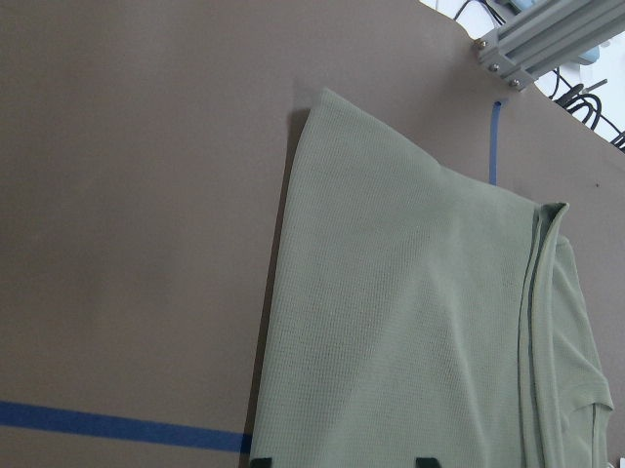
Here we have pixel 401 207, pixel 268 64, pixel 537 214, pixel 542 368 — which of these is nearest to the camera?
pixel 268 64

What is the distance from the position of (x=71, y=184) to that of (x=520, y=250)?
371mm

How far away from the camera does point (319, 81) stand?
344mm

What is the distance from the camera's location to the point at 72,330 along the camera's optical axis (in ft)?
0.723

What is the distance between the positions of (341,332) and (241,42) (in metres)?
0.209

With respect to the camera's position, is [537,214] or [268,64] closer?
[268,64]

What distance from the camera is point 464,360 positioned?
0.351 meters

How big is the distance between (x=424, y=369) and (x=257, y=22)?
10.86 inches

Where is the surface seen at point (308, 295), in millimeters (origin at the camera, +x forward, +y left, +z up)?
(292, 3, -38)

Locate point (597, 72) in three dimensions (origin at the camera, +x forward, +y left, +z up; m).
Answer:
(0.831, -0.523, 0.303)

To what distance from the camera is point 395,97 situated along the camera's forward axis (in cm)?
38.5

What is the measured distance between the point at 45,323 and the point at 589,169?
572mm

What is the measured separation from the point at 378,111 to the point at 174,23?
0.167m

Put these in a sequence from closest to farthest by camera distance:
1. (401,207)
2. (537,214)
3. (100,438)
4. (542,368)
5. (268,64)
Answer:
(100,438)
(268,64)
(401,207)
(542,368)
(537,214)

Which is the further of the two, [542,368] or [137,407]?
[542,368]

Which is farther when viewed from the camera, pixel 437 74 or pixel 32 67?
pixel 437 74

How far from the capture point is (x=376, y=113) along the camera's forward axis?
36.8cm

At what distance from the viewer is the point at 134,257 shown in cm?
24.3

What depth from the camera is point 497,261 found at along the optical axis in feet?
1.315

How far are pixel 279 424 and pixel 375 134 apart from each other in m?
0.221

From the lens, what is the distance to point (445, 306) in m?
0.354

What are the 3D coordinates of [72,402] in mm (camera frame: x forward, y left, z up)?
(213, 113, -78)

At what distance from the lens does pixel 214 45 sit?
11.87 inches
